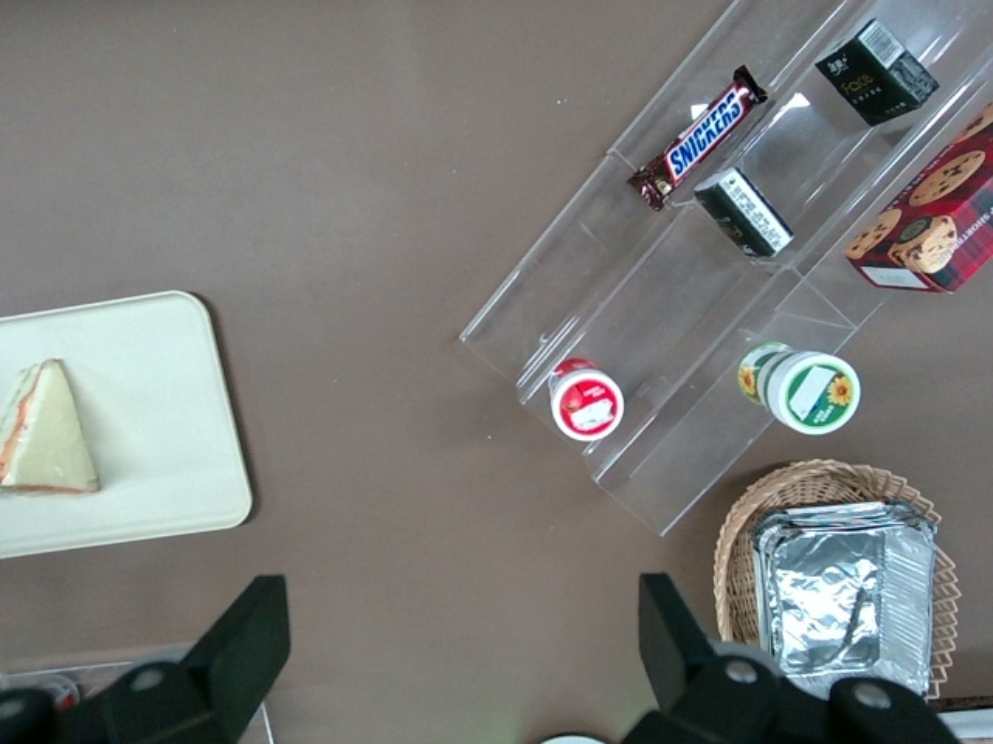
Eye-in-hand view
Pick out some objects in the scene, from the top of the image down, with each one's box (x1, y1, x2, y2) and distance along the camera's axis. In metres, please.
1. clear plastic tray: [461, 0, 993, 533], 0.605 m
2. chocolate bar: [627, 65, 768, 211], 0.510 m
3. small black box: [695, 167, 793, 257], 0.427 m
4. white plate: [0, 291, 251, 558], 0.631 m
5. white green container: [739, 343, 861, 436], 0.388 m
6. white red container: [549, 358, 624, 442], 0.409 m
7. wicker basket: [714, 460, 960, 699], 0.626 m

